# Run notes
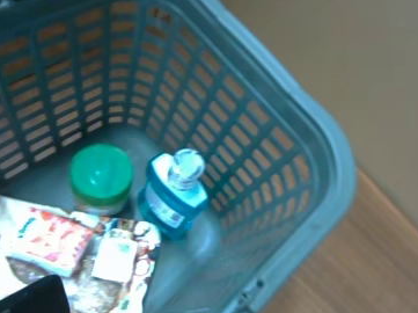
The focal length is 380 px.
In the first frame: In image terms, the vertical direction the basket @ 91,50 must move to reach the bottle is down.
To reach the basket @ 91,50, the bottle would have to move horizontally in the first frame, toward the left.
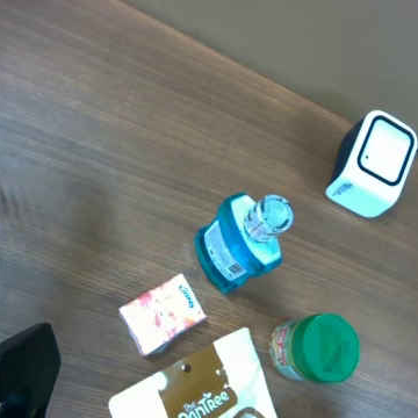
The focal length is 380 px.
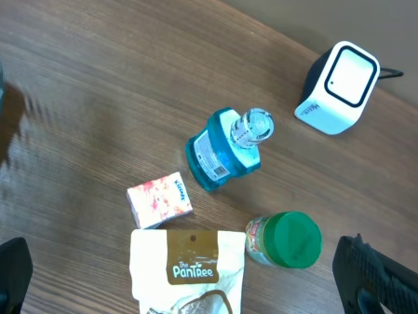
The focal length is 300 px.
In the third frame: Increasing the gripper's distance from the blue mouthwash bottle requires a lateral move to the left.
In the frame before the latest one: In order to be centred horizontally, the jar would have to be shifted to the left.
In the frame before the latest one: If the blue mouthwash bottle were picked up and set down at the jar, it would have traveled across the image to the right.
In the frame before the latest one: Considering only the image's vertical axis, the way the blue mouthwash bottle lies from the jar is up.
